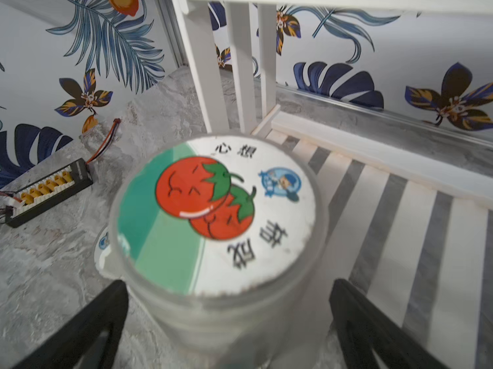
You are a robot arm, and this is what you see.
[request] In the wrist camera image, what side-to-side and up-down translation aligns the tool tip with the tomato-lidded container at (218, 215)?
[reply] Needs 0.005 m left and 0.039 m up to point at the tomato-lidded container.
[request] How far does the tomato-lidded container lie from the point of view of this shot?
[reply] Looks like 0.077 m.
